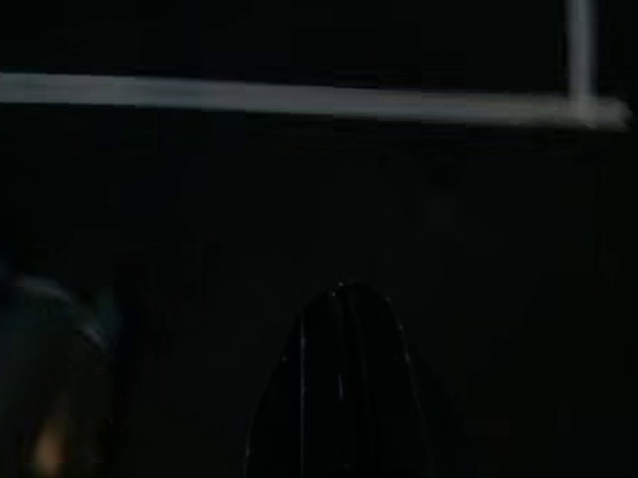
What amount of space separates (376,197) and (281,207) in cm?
10.8

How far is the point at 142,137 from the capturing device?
57.6 cm

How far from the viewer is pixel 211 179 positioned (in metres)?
0.587

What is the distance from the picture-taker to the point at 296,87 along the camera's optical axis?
0.610 m

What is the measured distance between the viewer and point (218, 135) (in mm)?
591

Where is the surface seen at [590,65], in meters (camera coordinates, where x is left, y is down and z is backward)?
(-0.334, -0.214, -0.692)

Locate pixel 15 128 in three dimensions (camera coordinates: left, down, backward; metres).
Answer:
(0.311, -0.113, -0.553)

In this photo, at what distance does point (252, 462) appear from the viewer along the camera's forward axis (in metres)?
0.069

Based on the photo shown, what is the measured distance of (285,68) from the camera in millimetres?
609

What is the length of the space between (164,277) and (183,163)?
0.400 feet

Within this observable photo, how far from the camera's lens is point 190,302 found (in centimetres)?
57.3

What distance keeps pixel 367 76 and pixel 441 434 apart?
594 millimetres

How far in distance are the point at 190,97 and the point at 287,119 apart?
0.106m

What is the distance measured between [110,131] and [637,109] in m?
0.627

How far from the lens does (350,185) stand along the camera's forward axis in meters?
0.618

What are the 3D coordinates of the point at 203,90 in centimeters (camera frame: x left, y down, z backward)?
(12.4, -16.0, -58.9)

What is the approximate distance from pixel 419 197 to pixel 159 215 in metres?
0.288

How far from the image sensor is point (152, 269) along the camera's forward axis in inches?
22.42
